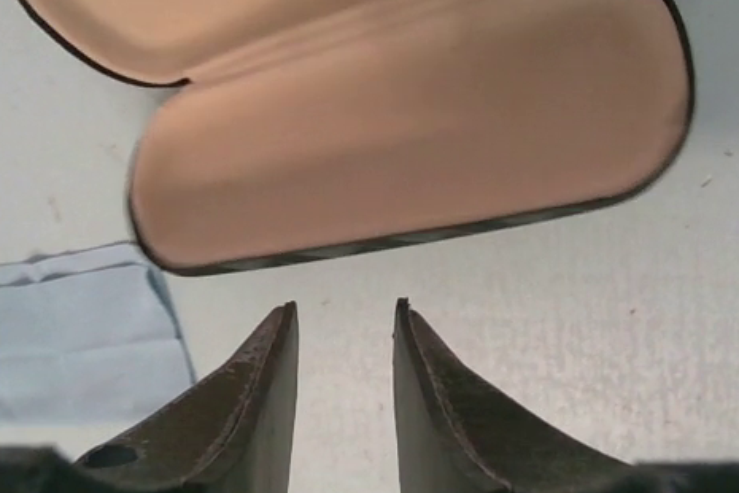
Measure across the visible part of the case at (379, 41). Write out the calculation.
True span ~ 15.4 cm
Edges: (122, 79), (671, 0)
Span in pixels = sqrt((671 - 122)**2 + (79 - 0)**2) = 555 px
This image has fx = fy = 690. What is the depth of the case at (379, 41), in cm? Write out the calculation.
Distance = focal length * true span / span in pixels = 690 * 15.4 / 555 = 19.1 cm
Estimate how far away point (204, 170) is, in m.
0.205
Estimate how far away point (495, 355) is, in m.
0.212
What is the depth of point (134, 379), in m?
0.274
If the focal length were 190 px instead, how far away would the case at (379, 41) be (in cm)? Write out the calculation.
Distance = focal length * true span / span in pixels = 190 * 15.4 / 555 = 5.3 cm
